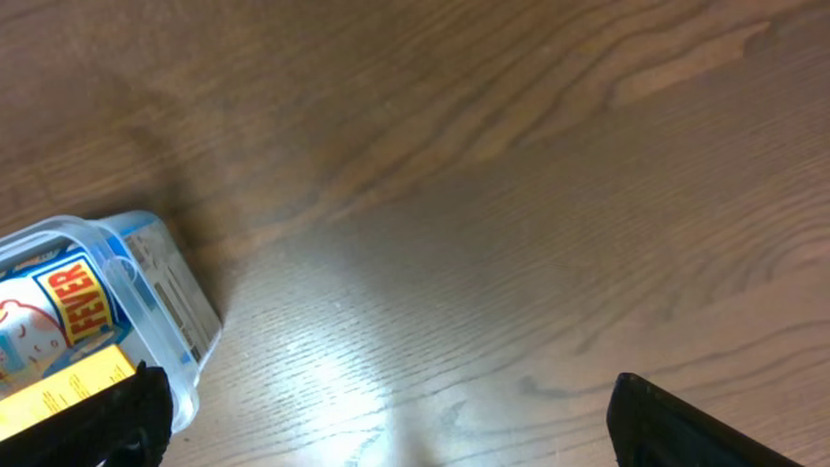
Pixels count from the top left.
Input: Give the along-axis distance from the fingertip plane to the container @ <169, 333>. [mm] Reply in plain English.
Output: Along the gripper's pointing direction, the container @ <169, 333> lies ahead of the fingertips by 142mm.
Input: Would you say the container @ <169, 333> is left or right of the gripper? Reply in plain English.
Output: Relative to the end effector, the container @ <169, 333> falls on the left.
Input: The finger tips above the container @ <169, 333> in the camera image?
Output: No.
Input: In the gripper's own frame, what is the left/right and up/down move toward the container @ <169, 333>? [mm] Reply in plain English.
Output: The alignment correction needed for the container @ <169, 333> in the end effector's frame is 130mm to the left and 85mm down.
